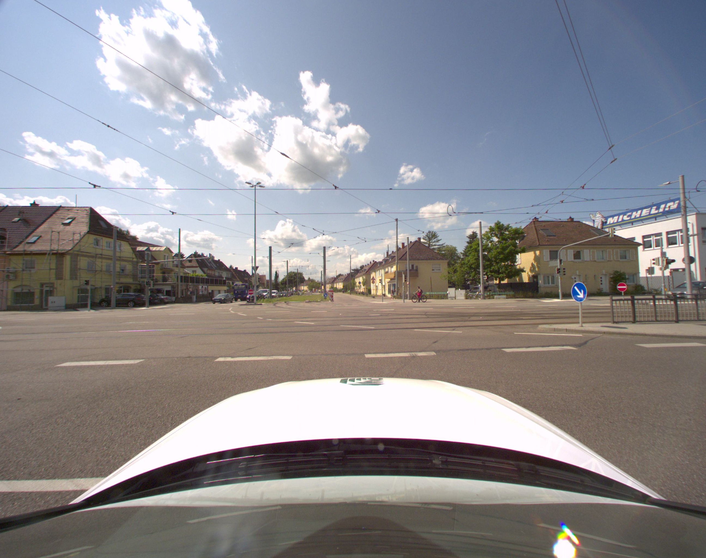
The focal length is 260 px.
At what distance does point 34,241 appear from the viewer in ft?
99.5

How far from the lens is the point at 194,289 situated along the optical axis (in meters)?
45.7

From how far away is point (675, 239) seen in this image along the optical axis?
133 ft

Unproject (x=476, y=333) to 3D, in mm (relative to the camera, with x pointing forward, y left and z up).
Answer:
(7804, -3508, -1630)

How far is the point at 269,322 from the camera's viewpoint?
38.2 feet

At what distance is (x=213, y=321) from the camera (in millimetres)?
12734

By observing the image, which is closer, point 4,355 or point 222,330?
point 4,355

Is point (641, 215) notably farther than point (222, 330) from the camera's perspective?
Yes

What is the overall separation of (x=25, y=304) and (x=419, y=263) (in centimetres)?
5129

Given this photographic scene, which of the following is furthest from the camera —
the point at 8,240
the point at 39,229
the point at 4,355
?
the point at 39,229

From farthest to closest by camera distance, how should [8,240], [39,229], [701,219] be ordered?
[701,219] > [39,229] > [8,240]

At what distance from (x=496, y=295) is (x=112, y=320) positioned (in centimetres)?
3274

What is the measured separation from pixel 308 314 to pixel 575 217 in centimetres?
4056

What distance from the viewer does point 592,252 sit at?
31.5 meters

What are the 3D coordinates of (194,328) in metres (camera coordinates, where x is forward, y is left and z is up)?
(10.32, 6.39, -1.99)

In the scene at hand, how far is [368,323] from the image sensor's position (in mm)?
10735

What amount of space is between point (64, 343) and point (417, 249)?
44.3 meters

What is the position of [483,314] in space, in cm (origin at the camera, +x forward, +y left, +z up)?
(1318, -623, -182)

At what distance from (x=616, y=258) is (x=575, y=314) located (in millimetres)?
28540

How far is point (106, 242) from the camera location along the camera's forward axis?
1359 inches

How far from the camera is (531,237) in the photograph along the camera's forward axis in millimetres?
33360

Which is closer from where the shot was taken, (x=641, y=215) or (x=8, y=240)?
(x=8, y=240)

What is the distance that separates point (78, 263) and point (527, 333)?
43.8 m
